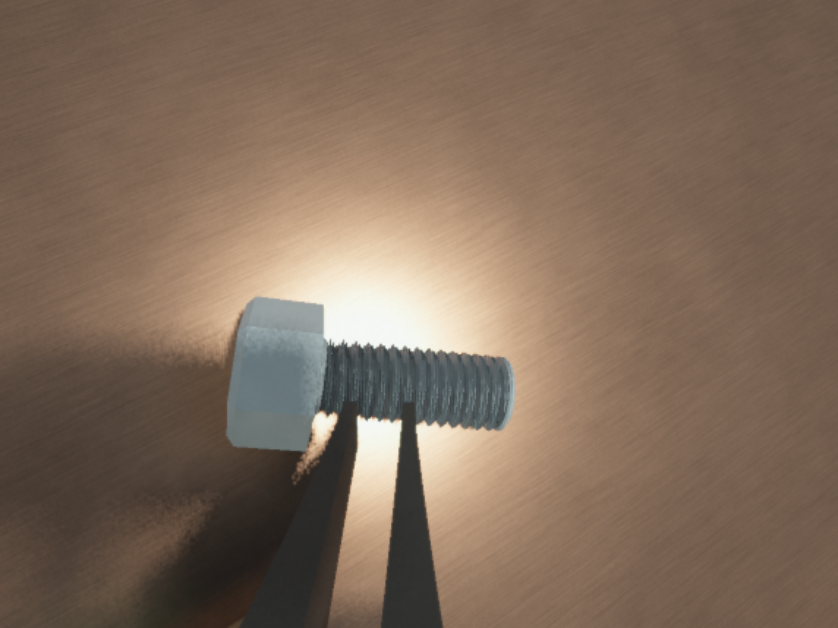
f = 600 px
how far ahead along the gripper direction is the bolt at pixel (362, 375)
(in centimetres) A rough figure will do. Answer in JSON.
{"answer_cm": 2}

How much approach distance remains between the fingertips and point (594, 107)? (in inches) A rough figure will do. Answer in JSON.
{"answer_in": 4}

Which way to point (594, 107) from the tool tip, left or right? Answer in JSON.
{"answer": "right"}

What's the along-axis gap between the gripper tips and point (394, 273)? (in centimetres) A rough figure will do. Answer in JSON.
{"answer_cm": 6}

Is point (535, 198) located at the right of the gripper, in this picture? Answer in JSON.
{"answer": true}

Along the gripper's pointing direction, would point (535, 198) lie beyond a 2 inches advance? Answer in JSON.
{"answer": true}

